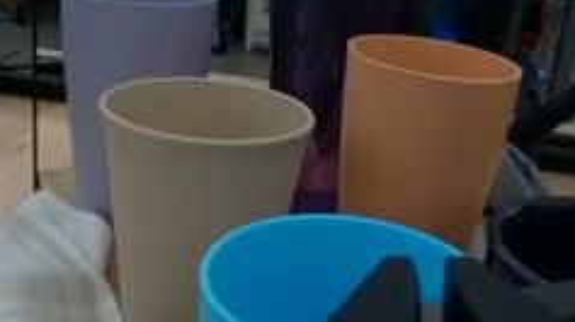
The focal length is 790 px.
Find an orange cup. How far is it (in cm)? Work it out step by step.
Pixel: (428, 88)
Opposite edges: (342, 115), (500, 156)
Size in pixels = √((500 - 342)² + (156 - 115)²) = 163 px
Actual size ≈ 7.0 cm
Depth = focal length · actual size / size in pixels = 790 · 7.0 / 163 = 33.9 cm
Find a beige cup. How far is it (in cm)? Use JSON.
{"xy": [234, 173], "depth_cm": 28.5}
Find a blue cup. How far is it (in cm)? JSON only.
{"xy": [282, 269], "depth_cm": 26.1}
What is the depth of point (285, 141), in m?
0.29
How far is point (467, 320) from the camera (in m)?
0.09
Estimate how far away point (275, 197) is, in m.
0.30
